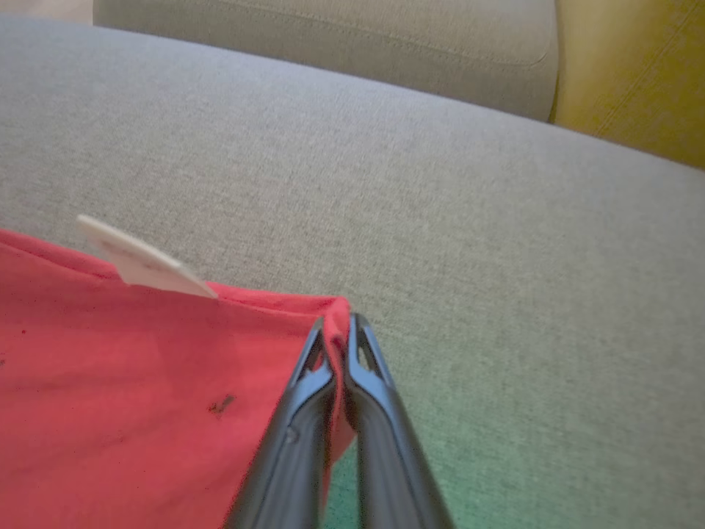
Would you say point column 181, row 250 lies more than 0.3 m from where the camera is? No.
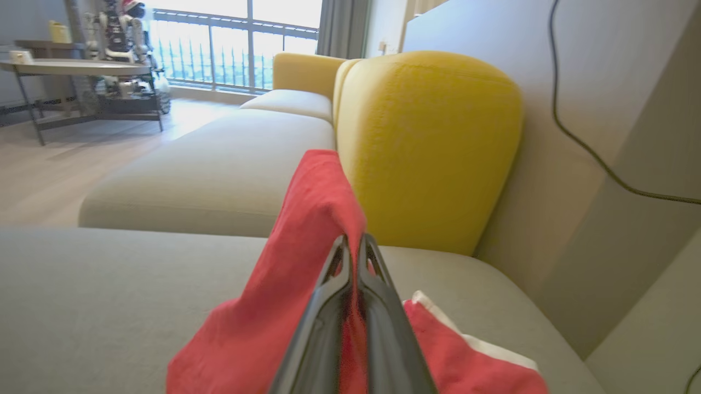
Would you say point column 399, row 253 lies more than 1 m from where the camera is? No.
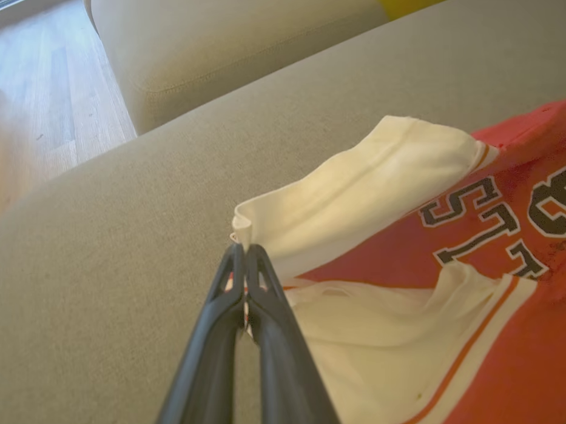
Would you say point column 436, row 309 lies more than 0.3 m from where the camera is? No.
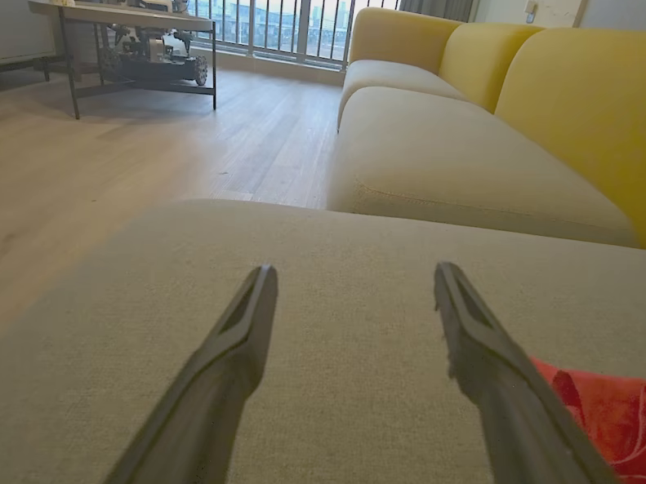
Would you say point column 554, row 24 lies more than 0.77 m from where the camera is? Yes.
